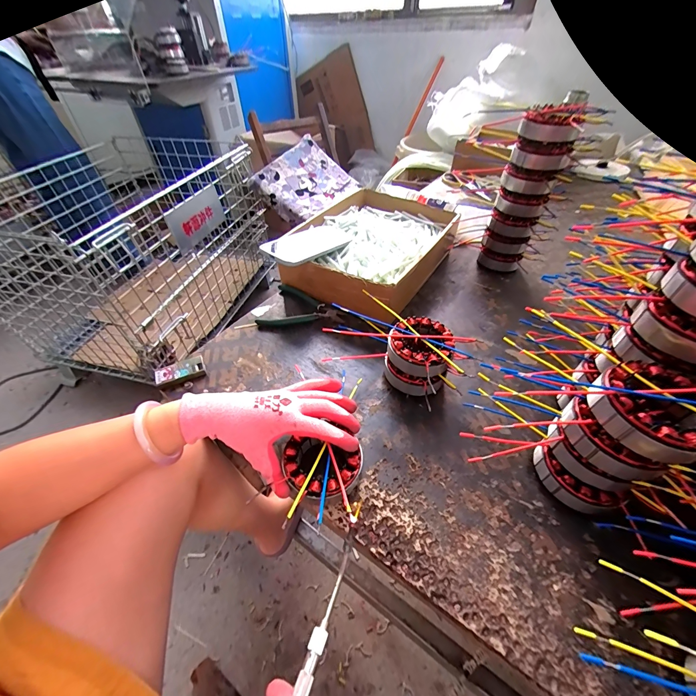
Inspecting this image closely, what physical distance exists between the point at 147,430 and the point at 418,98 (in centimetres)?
207.8

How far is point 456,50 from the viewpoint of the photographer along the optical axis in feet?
4.849

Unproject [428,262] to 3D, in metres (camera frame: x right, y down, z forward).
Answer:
(0.144, -0.154, 0.569)

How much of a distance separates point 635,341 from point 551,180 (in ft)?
1.119

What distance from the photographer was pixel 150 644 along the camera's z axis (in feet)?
1.110

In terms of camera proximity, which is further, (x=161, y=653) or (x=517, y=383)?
(x=517, y=383)

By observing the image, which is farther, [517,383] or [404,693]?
[404,693]

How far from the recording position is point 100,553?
1.018 ft

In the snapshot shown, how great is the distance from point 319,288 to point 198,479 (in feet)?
1.121

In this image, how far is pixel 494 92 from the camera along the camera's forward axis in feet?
3.748

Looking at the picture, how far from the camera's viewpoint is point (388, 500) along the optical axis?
351 millimetres

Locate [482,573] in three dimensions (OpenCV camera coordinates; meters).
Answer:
(0.129, 0.217, 0.304)

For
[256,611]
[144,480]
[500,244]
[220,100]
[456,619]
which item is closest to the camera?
[456,619]

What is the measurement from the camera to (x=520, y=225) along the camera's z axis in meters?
0.581

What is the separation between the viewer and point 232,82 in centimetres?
151.3

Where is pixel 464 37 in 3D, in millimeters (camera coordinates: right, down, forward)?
(530, -1417, 1445)

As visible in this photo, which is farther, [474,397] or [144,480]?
[474,397]

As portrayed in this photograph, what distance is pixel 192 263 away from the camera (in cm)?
101.1

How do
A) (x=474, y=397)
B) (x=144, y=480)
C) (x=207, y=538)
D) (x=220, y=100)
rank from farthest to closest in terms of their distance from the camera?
(x=220, y=100) → (x=207, y=538) → (x=474, y=397) → (x=144, y=480)

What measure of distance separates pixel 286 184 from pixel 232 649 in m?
1.365

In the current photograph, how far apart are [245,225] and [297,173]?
0.964ft

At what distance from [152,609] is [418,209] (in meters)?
0.776

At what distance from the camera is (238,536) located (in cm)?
82.5
